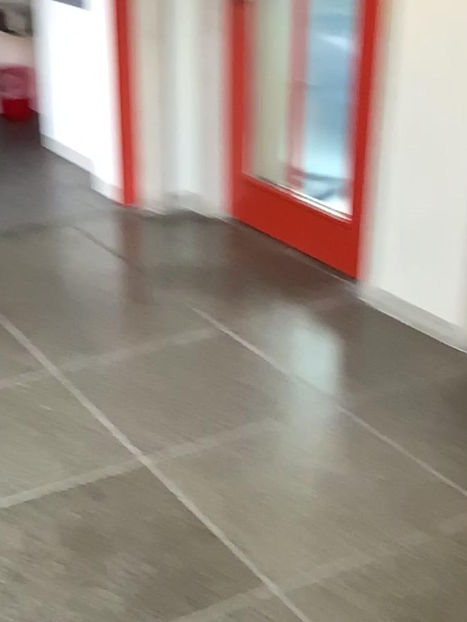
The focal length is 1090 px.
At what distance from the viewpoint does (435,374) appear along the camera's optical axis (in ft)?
12.0

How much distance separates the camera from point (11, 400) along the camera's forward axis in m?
3.45

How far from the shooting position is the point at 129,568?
2.64 meters

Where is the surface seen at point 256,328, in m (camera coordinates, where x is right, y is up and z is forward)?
(0.08, -0.07, 3.98)

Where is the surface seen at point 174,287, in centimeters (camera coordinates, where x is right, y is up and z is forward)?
(-23, 9, 435)

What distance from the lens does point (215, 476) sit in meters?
3.04

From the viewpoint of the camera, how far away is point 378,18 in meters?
4.00

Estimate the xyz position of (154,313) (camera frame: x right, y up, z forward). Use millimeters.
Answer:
(-298, -11, 4105)

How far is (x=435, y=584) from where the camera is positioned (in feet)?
8.57

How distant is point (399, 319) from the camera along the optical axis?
4.05m

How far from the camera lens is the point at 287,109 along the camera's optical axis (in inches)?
192

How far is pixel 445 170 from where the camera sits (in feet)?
12.3
